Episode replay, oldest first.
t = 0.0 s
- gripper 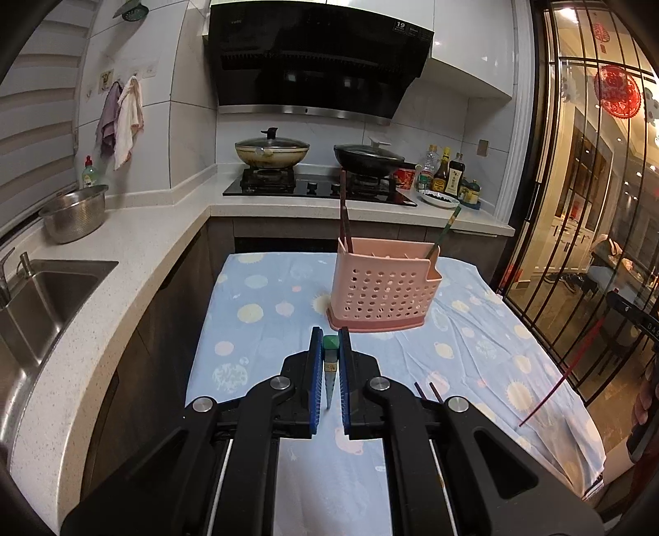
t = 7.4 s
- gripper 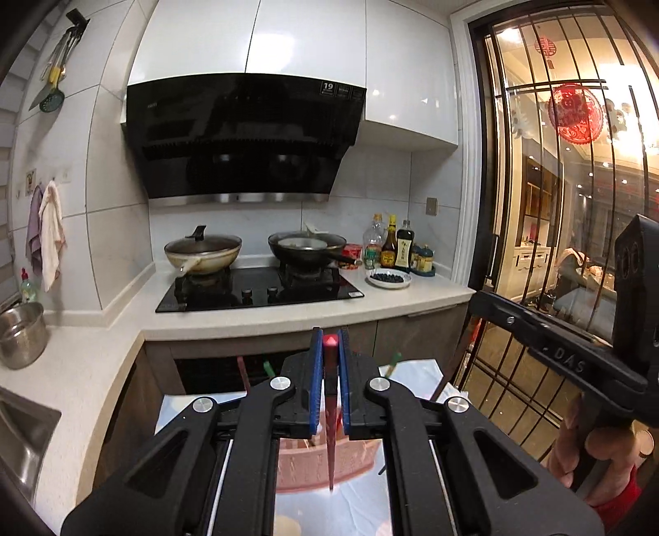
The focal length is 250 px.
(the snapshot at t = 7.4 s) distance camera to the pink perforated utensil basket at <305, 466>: 268 millimeters
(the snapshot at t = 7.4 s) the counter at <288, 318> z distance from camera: 762 millimeters
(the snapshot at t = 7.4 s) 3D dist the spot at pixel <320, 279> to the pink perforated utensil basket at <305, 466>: 803 millimeters
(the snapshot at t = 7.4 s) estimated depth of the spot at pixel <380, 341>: 918 millimeters
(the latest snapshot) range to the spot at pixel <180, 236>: 1089 millimeters
